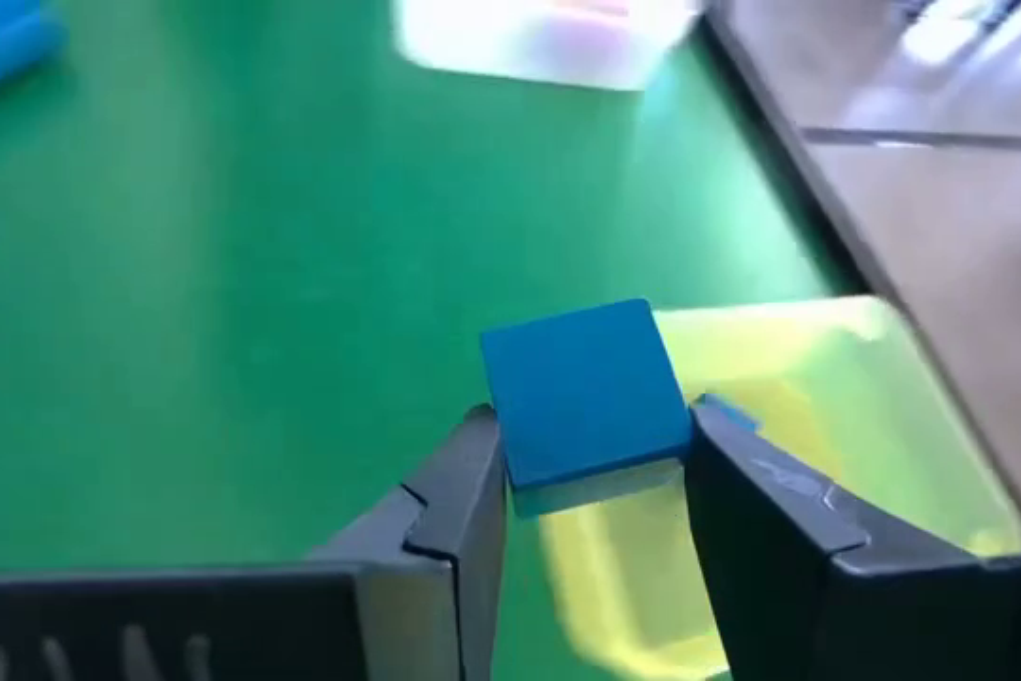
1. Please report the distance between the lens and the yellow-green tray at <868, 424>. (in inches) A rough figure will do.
approx. 12 inches
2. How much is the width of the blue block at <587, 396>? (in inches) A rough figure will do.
approx. 1 inch
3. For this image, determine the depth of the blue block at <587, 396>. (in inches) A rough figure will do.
approx. 4 inches
